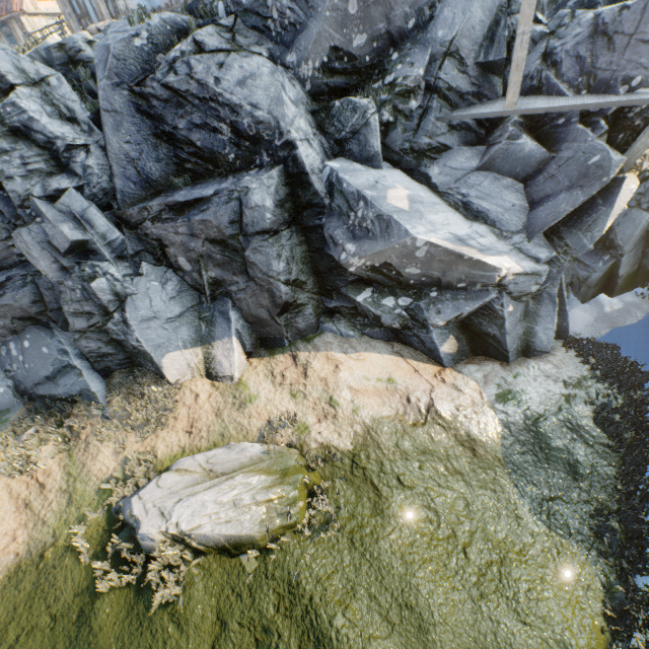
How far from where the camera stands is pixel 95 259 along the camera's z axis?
8453mm

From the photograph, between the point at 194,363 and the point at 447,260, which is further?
the point at 194,363

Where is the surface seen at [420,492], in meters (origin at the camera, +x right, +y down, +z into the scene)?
(2.08, 3.65, 7.06)

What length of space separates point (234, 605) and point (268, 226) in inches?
303

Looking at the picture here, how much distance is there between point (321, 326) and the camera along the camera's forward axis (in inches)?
392

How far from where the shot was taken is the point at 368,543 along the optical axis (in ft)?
20.6

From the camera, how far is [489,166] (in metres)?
9.27

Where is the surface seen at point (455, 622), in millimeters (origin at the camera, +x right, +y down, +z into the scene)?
(2197, 4980, 5430)

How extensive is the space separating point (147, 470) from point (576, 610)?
352 inches

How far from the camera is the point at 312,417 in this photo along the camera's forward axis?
8.20 m

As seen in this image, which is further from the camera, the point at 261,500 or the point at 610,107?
the point at 610,107

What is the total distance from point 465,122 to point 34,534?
14932mm

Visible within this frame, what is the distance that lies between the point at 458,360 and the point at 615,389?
4.21 m

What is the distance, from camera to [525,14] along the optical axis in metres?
7.20

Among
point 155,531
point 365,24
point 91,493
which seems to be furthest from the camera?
point 365,24

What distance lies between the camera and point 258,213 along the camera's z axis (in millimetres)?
7863

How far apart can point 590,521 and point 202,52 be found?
13.5 meters

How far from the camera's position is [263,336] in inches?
384

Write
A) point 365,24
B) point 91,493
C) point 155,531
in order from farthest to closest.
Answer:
point 365,24 > point 91,493 > point 155,531

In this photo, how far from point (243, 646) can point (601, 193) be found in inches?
486

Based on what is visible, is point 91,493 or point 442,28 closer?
point 91,493

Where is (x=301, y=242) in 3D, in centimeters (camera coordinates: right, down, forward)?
(-63, -225, 894)

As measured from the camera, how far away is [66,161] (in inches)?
315
